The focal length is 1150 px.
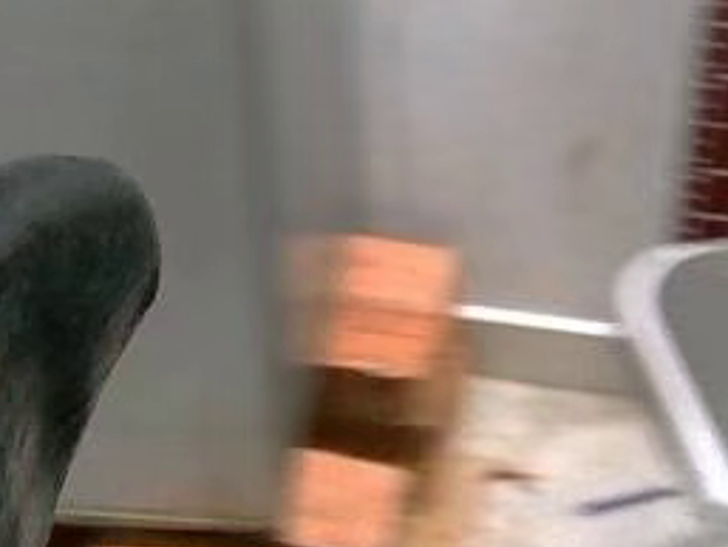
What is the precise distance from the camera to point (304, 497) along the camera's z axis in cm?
87.3

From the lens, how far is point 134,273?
10.1cm

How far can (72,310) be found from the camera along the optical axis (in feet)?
0.284

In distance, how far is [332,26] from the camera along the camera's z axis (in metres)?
0.858

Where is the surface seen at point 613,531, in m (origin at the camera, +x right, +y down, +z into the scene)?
(0.226, 0.232, 1.081)

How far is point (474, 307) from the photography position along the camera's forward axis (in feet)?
3.913

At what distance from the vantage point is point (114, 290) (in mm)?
96

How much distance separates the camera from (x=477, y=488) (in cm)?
112.9

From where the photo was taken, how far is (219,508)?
82.7cm

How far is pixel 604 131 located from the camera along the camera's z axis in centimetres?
103.6
